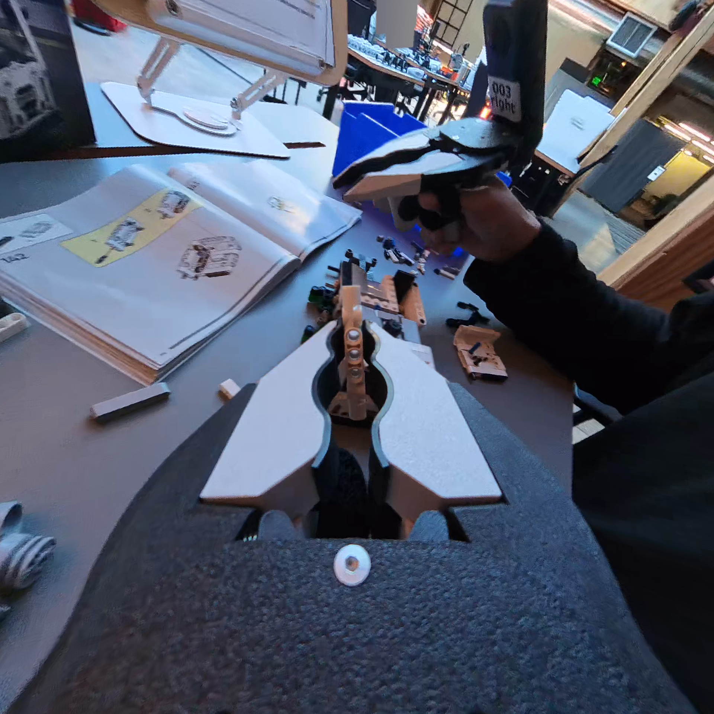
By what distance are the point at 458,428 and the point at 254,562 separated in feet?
0.183

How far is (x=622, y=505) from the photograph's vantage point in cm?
25.9

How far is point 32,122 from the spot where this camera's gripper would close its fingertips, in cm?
37.2

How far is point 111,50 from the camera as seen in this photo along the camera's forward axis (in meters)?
2.324

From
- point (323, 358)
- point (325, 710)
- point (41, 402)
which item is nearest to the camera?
point (325, 710)

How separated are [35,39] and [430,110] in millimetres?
6129

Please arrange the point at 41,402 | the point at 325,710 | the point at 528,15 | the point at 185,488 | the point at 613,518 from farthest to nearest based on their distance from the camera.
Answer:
1. the point at 613,518
2. the point at 528,15
3. the point at 41,402
4. the point at 185,488
5. the point at 325,710

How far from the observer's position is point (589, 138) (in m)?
3.017

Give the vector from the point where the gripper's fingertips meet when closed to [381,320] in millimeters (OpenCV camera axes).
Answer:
(18, -13, 75)

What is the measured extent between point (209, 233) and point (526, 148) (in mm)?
304

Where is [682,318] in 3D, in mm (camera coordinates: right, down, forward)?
(367, -43, 338)

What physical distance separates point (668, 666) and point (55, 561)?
0.350m

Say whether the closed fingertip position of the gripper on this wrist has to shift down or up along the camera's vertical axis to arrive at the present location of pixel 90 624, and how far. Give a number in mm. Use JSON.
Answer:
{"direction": "down", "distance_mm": 56}

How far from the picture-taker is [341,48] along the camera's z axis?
438 millimetres

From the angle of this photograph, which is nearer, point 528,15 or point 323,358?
point 323,358

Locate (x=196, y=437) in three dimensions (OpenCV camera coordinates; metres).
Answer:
(-0.041, 0.021, 0.077)

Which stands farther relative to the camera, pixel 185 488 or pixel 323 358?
pixel 323 358

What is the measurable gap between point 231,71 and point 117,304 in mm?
4206

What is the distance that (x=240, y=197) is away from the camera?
345mm

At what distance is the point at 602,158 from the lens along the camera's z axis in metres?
2.671

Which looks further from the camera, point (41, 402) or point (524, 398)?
point (524, 398)

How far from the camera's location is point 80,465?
0.158 meters

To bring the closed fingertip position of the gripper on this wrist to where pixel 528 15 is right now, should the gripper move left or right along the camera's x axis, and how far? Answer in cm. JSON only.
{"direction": "right", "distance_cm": 11.6}

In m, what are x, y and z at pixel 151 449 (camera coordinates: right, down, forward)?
(-0.120, 0.054, 0.175)

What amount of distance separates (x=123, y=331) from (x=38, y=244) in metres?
0.105

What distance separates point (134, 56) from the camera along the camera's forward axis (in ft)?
7.887

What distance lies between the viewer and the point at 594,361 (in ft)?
1.203
